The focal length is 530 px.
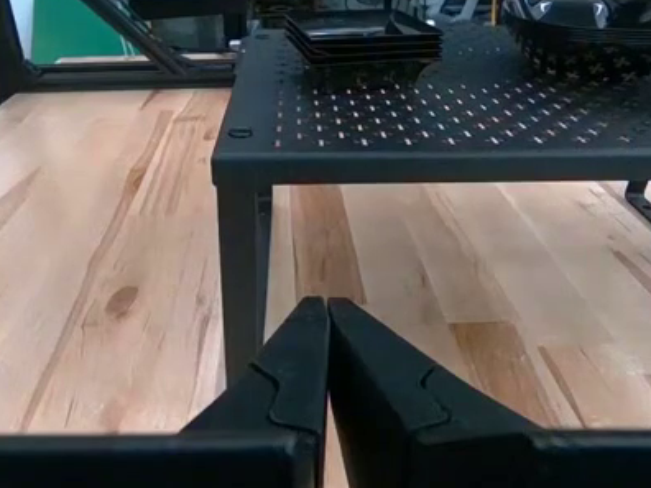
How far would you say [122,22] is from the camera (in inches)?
25.34

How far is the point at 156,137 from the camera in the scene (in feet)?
1.769

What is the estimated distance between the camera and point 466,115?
220 millimetres

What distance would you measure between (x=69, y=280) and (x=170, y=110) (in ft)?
1.060

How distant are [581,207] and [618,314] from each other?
0.133m

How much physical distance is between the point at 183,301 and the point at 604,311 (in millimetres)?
254

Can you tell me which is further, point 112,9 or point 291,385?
point 112,9

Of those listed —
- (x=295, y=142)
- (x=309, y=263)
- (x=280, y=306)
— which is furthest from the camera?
(x=309, y=263)

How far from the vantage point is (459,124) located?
214 mm

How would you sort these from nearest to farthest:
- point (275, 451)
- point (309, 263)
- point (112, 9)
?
point (275, 451) < point (309, 263) < point (112, 9)

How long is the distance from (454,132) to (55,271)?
276 millimetres

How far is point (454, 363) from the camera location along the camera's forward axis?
0.293 m

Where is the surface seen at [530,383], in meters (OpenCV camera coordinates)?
(0.103, 0.071, 0.283)

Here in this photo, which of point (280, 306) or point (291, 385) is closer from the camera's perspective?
point (291, 385)

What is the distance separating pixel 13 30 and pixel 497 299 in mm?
637

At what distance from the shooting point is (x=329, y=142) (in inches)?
7.66

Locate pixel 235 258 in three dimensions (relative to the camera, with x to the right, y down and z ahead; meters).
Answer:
(-0.035, 0.006, 0.203)

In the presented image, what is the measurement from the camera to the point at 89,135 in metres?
0.539

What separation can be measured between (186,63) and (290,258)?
17.00 inches

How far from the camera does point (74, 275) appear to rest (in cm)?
34.2

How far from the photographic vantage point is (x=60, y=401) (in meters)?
0.257

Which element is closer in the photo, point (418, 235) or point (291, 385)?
point (291, 385)

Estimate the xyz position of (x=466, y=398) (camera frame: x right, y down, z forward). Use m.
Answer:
(0.017, 0.019, 0.066)
